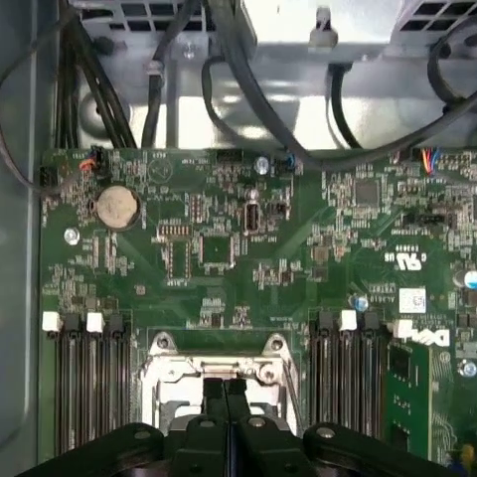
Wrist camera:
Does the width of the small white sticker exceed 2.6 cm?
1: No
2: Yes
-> 1: No
